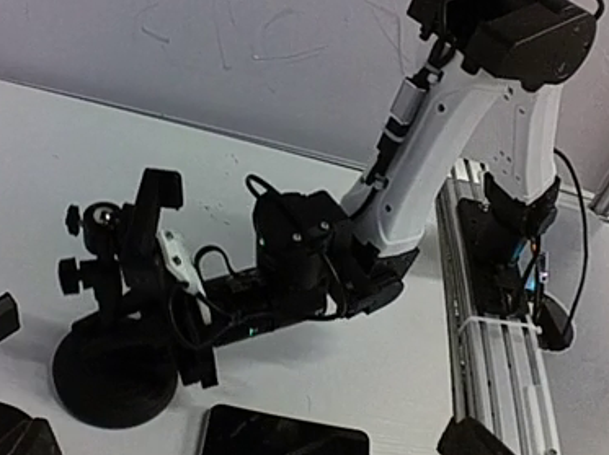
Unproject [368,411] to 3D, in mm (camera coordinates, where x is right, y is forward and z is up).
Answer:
(63, 513, -176)

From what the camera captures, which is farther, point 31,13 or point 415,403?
point 31,13

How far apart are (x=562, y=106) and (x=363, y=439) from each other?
0.56 meters

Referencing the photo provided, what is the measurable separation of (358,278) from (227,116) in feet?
1.39

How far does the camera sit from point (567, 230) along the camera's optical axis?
2.593ft

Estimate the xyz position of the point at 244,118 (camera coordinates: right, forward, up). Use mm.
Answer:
(-87, 794, 159)

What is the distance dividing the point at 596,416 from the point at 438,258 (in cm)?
28.0

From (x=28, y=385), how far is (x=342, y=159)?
536 mm

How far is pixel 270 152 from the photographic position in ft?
2.53

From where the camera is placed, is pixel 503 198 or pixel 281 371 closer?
pixel 281 371

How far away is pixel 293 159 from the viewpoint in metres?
0.77

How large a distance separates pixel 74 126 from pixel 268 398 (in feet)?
1.51

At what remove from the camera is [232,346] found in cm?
52.7

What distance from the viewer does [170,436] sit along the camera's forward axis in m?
0.45

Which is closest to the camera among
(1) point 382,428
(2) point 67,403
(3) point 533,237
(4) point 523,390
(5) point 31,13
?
(2) point 67,403

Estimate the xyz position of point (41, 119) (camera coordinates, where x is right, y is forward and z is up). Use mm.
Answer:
(-363, 701, 145)

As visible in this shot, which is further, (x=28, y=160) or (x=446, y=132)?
(x=28, y=160)

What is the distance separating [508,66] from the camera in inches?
12.97

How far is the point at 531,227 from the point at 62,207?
53.4 cm

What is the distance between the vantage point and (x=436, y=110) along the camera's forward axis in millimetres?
386

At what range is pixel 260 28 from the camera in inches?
27.70

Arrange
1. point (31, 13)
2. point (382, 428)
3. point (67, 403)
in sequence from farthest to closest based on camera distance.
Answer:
point (31, 13)
point (382, 428)
point (67, 403)

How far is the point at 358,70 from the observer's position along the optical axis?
2.416 ft
